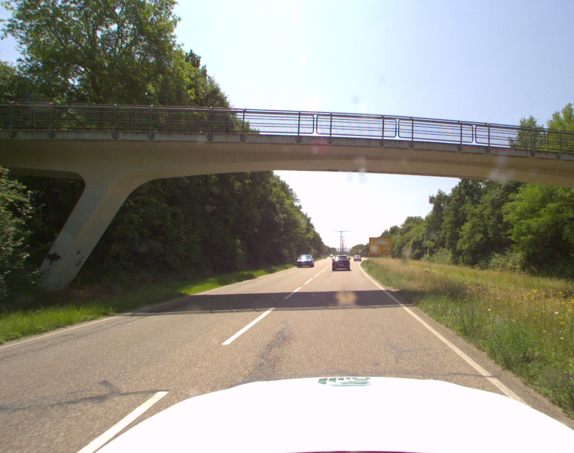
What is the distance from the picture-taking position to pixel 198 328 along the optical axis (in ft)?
23.7

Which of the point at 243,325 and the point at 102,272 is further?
the point at 102,272

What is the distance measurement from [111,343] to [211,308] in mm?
3730

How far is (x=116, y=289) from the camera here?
16156 millimetres

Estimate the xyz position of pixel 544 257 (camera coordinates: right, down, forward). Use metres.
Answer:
(22.00, 2.56, 24.43)

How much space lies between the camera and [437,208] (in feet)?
213

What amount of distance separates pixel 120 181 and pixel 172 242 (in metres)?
7.77

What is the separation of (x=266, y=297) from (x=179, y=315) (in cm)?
374

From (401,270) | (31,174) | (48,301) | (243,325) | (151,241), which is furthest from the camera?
(401,270)

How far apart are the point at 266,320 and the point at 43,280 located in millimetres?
8260

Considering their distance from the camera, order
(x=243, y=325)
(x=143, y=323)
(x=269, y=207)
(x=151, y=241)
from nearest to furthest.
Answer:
1. (x=243, y=325)
2. (x=143, y=323)
3. (x=151, y=241)
4. (x=269, y=207)

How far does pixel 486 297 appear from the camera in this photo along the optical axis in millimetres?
7615

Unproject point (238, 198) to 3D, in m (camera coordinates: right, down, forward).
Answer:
(-4.57, -2.63, 34.08)

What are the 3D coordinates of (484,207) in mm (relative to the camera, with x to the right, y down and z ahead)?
(24001, -2310, 36402)

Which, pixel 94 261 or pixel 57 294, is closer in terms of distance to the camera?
pixel 57 294

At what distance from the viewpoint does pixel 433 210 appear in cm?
6687

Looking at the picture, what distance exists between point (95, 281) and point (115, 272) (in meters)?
1.14

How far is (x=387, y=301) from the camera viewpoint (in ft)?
32.6

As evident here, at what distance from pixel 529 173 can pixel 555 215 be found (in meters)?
10.4

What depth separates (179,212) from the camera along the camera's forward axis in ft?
76.4

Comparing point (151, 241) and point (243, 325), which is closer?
point (243, 325)

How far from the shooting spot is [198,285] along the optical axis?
1605cm

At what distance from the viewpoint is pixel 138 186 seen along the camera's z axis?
1569 cm
